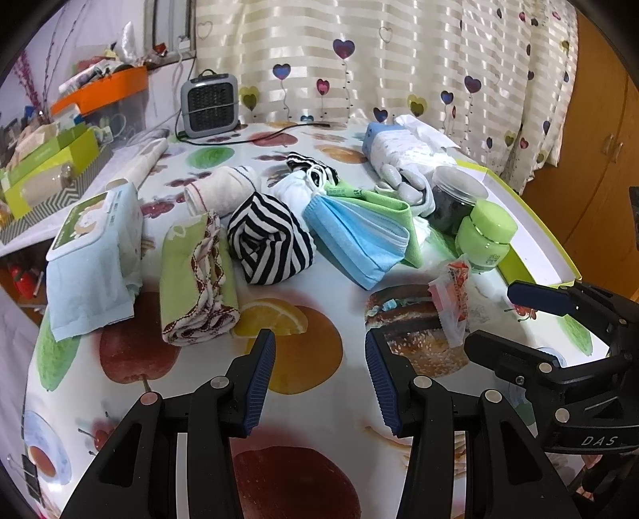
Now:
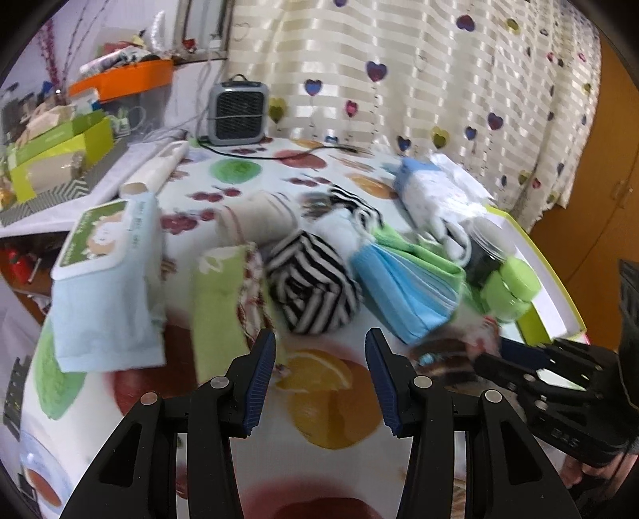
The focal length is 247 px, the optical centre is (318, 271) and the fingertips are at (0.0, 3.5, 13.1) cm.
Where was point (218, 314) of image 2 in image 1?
[179, 271]
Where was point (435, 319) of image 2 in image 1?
[389, 259]
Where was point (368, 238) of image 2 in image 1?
[318, 191]
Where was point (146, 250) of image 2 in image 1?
[120, 225]
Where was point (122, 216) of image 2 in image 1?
[102, 203]
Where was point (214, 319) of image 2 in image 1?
[176, 275]
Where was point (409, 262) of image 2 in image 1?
[357, 207]
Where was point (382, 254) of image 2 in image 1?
[330, 203]
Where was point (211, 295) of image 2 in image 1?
[175, 257]
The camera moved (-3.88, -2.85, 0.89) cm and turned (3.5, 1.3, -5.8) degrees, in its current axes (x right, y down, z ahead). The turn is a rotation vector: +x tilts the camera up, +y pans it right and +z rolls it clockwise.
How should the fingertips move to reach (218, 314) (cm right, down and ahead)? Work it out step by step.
Match in image 1: (179, 271)
Lens distortion: too large to triangulate
Depth ≈ 13.9 cm
Right of the camera ≈ -6.1 cm
Down from the camera ≈ 2.6 cm
Offset = (right, down, depth) - fingertips = (-6.1, 2.6, 13.9) - (0.0, 3.5, 13.1) = (-6.1, -0.9, 0.8) cm
Between the fingers? no
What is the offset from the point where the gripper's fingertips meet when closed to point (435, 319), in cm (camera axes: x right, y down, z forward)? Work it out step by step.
Match in image 1: (389, 259)
Lens distortion: too large to triangulate
Depth ≈ 16.6 cm
Right of the camera ≈ 8.7 cm
Down from the camera ≈ 3.6 cm
Offset = (right, down, depth) - fingertips = (8.7, 3.6, 16.6) - (0.0, 3.5, 13.1) = (8.7, 0.1, 3.5) cm
Between the fingers? no
